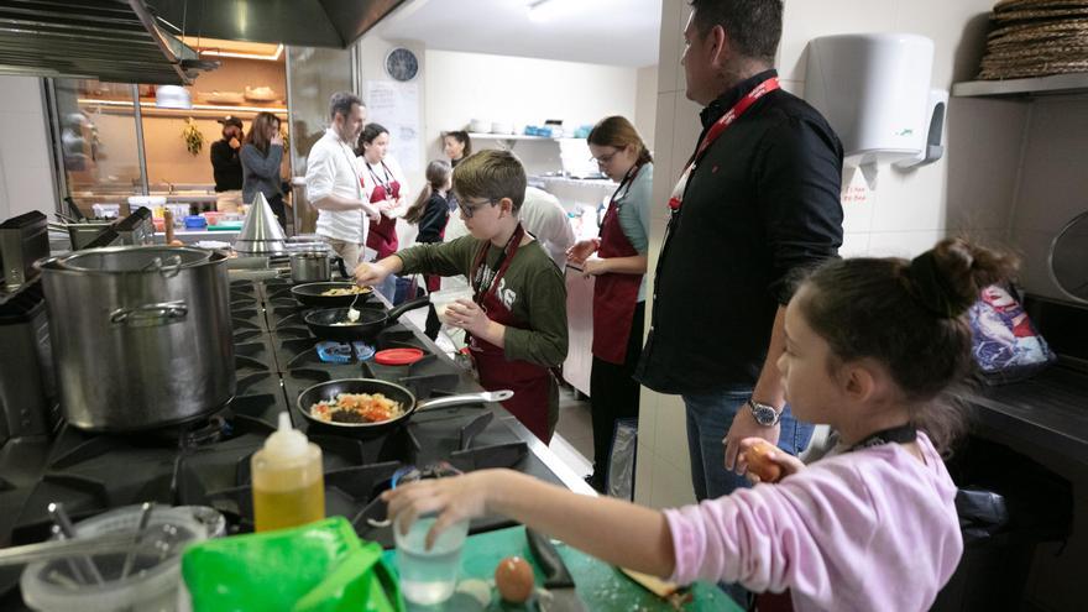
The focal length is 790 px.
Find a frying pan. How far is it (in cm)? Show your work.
Pixel: (390, 393)
Opposite edges: (298, 406), (513, 393)
Size in the image = √((513 − 298)² + (406 − 393)²) = 215 px
Real size ≈ 44.1 cm
Depth = focal length × real size / size in the image = 790 × 44.1 / 215 = 162.0 cm
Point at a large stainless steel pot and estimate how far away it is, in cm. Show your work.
Pixel: (140, 335)
Opposite edges: (38, 266), (229, 397)
Size in the image = √((229 − 38)² + (397 − 266)²) = 232 px
Real size ≈ 39.9 cm
Depth = focal length × real size / size in the image = 790 × 39.9 / 232 = 135.9 cm
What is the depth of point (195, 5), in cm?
250.6
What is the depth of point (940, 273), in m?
1.145
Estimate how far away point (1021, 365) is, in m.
2.369
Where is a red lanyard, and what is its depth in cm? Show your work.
Pixel: (718, 132)
Opposite edges: (669, 207), (772, 77)
Size in the image = √((772 − 669)² + (207 − 77)²) = 166 px
Real size ≈ 38.9 cm
Depth = focal length × real size / size in the image = 790 × 38.9 / 166 = 185.1 cm
